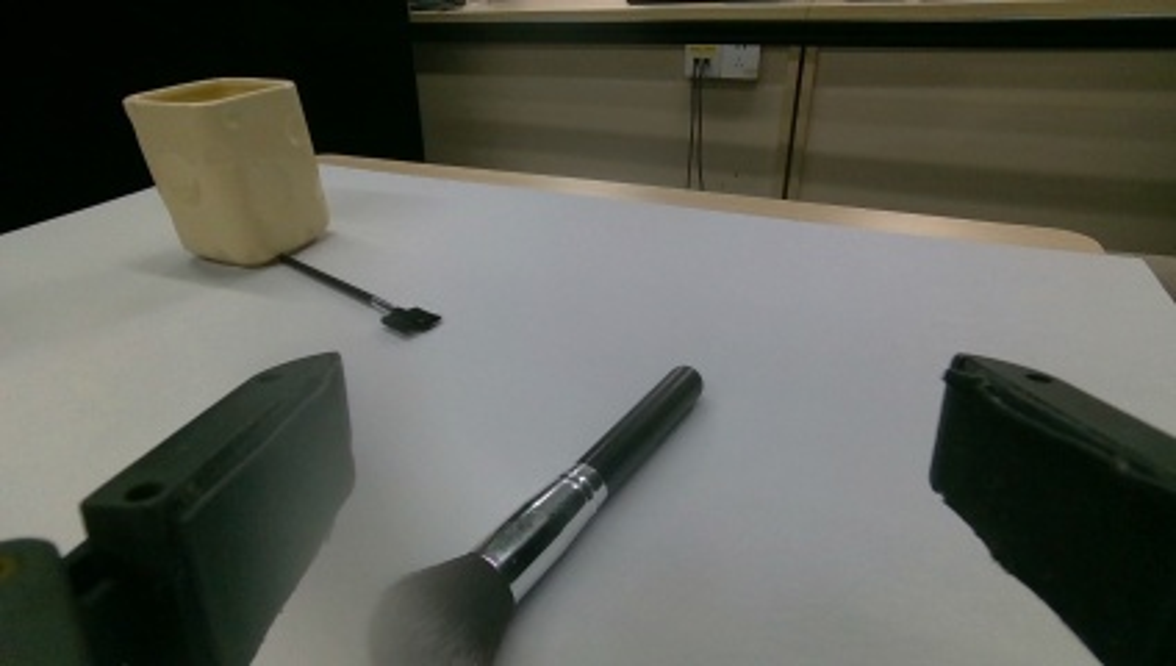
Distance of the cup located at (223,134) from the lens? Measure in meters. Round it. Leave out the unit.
0.36
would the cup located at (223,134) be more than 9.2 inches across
no
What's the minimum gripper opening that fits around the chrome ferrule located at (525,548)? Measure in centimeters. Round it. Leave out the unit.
2
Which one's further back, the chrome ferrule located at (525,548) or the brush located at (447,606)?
chrome ferrule
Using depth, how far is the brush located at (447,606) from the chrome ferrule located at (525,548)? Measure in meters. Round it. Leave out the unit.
0.03
